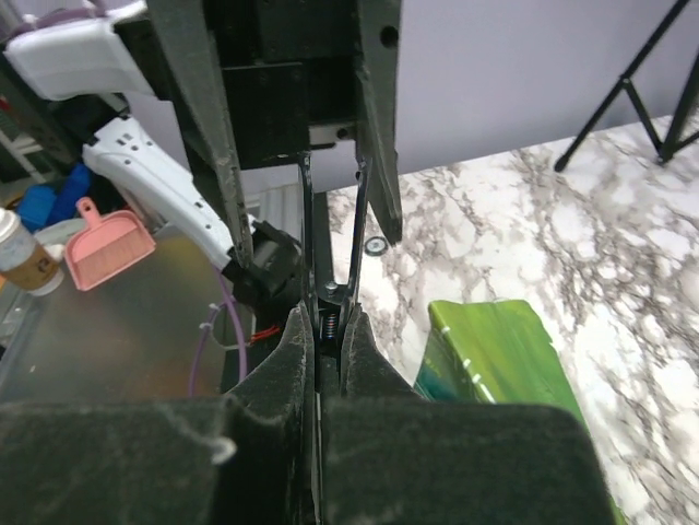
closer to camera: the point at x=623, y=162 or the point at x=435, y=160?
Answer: The point at x=623, y=162.
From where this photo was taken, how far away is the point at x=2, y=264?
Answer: 67.4cm.
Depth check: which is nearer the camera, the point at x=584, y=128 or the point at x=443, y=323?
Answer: The point at x=443, y=323.
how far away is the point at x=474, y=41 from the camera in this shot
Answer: 64.4cm.
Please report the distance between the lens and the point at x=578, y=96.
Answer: 72.3cm.
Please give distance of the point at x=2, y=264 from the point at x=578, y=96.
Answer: 98.4cm.
